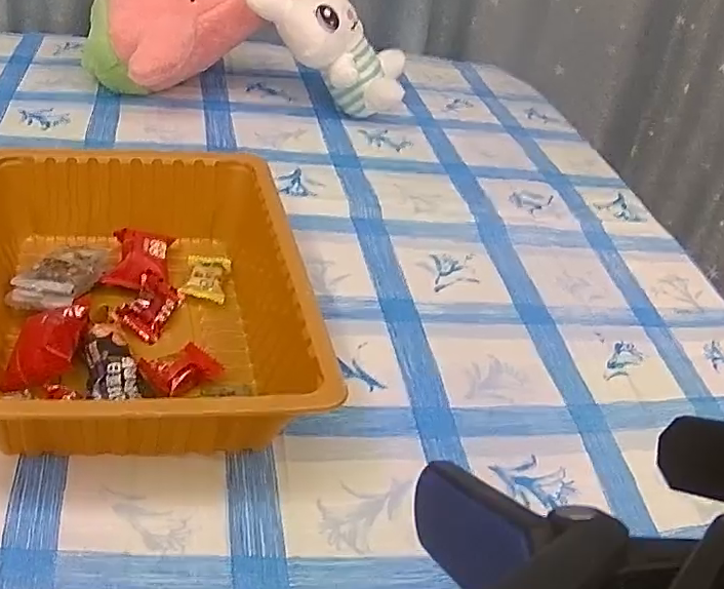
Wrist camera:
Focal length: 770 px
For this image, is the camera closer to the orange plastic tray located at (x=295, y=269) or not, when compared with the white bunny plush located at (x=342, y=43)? yes
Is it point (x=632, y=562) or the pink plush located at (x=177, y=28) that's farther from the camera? the pink plush located at (x=177, y=28)
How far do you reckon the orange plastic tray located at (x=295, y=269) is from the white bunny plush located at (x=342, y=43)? 381 mm
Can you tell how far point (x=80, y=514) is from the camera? 370 mm
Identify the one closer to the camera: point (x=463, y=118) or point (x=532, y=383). point (x=532, y=383)
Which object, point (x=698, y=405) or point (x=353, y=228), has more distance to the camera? point (x=353, y=228)
